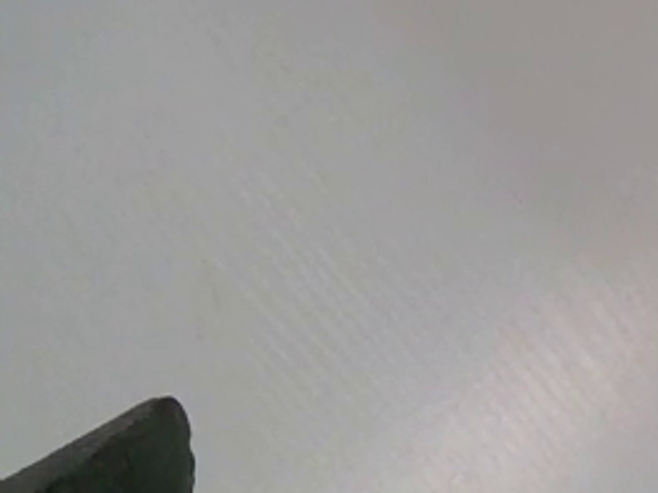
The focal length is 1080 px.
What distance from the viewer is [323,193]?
293 millimetres

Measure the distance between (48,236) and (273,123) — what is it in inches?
2.50

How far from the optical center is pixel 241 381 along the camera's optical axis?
27.8cm

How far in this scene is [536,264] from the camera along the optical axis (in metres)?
0.320

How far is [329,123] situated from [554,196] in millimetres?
76

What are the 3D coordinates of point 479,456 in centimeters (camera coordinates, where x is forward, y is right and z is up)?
(30.4, 4.3, -6.0)

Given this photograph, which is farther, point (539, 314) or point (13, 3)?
point (539, 314)

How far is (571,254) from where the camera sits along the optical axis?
326mm

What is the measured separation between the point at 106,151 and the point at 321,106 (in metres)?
0.058

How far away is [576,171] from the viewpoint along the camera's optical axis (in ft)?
1.083

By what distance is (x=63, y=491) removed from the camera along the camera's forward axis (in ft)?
0.372

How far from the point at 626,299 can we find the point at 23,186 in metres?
0.180

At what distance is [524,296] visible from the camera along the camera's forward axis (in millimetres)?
317

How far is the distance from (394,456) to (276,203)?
2.94 inches

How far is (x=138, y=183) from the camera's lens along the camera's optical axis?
10.75 inches

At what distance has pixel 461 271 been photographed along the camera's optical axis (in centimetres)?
30.9

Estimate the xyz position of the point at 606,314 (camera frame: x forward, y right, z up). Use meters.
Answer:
(0.329, 0.087, -0.021)

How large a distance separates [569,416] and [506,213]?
0.064 metres

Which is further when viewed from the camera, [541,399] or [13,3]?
[541,399]

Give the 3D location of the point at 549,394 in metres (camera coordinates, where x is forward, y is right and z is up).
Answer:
(0.317, 0.066, -0.044)

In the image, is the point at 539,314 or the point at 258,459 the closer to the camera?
the point at 258,459
